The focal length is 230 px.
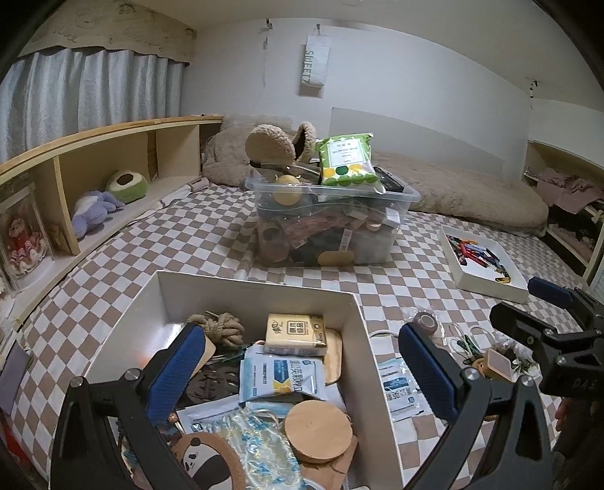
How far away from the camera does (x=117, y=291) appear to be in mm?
347

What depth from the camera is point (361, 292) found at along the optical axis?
0.463m

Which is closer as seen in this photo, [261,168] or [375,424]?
[375,424]

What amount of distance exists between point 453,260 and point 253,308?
55.1 cm

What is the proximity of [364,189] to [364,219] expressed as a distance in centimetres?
8.6

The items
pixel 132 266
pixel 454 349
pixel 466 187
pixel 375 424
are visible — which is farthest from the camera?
pixel 466 187

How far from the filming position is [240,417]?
0.168 m

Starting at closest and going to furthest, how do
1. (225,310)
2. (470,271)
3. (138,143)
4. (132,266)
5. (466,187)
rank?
1. (225,310)
2. (132,266)
3. (470,271)
4. (138,143)
5. (466,187)

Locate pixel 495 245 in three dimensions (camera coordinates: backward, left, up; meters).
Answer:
(-0.643, -0.740, 0.048)

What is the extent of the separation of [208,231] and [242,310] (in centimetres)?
38.1

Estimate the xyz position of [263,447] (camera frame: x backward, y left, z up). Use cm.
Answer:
(-14.1, 3.0, -15.5)

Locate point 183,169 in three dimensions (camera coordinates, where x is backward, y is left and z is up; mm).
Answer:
(-924, 538, 416)

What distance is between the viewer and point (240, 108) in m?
1.058

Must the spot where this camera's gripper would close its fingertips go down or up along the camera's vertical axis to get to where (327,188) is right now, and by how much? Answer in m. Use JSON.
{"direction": "up", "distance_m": 0.167}

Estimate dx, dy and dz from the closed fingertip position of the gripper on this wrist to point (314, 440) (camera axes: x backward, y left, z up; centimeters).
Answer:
(-2.7, -1.4, -12.6)

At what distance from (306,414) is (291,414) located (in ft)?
0.049

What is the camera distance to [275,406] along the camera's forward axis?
7.92 inches

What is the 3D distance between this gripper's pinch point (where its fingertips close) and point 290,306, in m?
0.165

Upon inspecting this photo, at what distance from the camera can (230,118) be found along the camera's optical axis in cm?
100.9

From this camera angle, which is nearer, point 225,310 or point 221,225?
point 225,310

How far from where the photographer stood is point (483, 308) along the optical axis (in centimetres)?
42.2

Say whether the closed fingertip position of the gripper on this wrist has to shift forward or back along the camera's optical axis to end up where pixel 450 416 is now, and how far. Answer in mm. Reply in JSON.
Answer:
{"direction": "back", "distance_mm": 78}

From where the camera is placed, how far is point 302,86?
976 mm

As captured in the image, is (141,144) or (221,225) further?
(141,144)

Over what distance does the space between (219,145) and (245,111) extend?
34.3 centimetres

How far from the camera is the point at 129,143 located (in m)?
0.690

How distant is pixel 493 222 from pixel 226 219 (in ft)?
3.911
